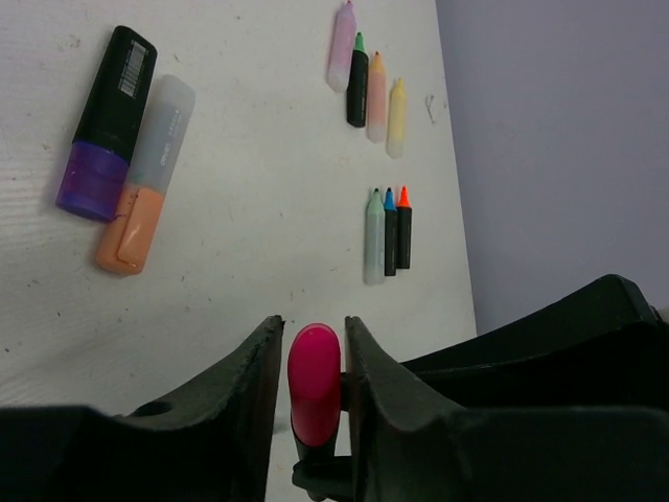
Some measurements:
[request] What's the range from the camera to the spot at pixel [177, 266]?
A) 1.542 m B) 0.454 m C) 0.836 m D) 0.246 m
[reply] D)
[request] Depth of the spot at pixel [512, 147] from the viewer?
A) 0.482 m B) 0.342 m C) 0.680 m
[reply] C)
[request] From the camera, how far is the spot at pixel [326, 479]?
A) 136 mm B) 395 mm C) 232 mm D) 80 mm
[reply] A)
